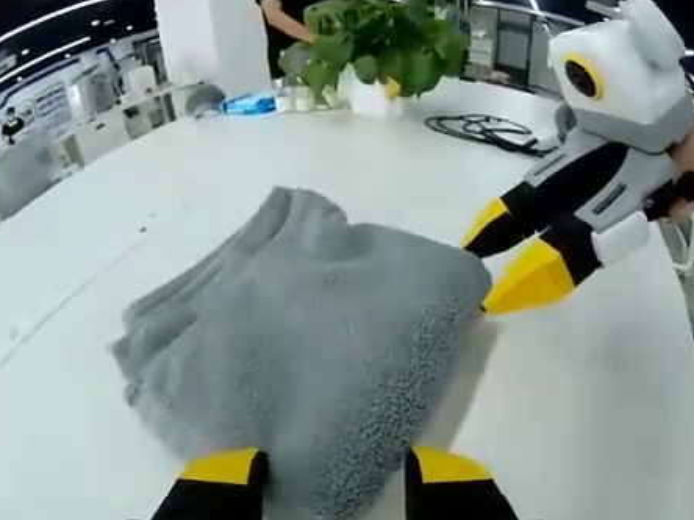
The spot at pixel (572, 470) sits 4.9 inches from the camera.
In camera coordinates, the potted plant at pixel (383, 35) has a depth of 19.9 inches.
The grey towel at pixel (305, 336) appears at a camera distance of 6.3 inches.
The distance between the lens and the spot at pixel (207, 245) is 11.8 inches.
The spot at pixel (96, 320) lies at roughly 8.9 inches from the camera.
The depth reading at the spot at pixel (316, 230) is 8.6 inches.
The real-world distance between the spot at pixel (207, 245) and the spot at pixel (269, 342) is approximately 7.1 inches.
